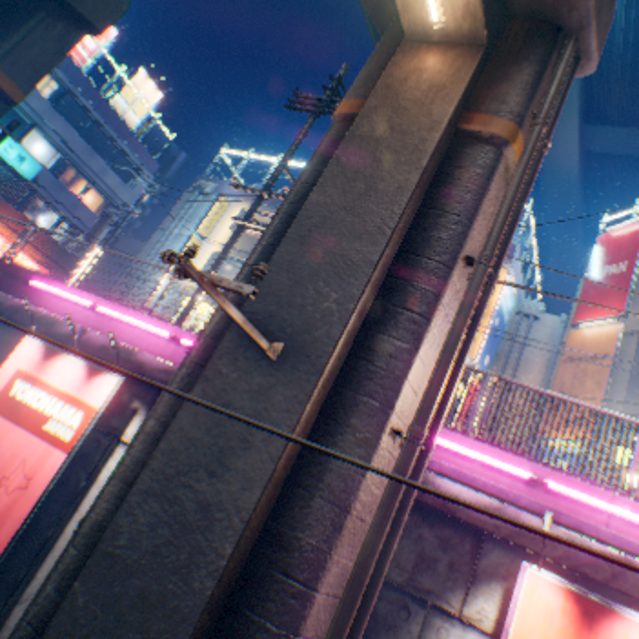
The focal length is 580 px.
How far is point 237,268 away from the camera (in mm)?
31657

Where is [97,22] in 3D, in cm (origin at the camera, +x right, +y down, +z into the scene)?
(-636, -864, 1640)

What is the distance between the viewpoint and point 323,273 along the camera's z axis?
771cm

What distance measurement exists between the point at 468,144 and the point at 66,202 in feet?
118

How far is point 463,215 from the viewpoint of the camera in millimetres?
7880

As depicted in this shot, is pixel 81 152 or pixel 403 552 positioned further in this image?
pixel 81 152

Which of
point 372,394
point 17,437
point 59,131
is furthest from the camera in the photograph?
point 59,131

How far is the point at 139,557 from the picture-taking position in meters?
6.87

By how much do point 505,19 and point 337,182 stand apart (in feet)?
14.3

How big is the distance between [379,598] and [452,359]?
3380mm

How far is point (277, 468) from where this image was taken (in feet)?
22.4

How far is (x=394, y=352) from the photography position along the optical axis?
7.31m

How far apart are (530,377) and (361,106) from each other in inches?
779

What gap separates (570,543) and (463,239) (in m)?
4.98

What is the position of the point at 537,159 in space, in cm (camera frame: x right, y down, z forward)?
(359, -263, 890)

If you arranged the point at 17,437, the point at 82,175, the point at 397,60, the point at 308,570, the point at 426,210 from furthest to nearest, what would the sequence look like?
1. the point at 82,175
2. the point at 17,437
3. the point at 397,60
4. the point at 426,210
5. the point at 308,570

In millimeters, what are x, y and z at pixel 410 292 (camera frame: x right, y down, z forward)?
(1223, -403, 7576)

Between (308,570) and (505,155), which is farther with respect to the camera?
(505,155)

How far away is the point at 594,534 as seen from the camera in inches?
299

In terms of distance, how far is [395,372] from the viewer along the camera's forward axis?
23.7 ft

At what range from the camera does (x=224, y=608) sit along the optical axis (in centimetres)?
670

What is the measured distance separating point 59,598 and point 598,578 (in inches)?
246
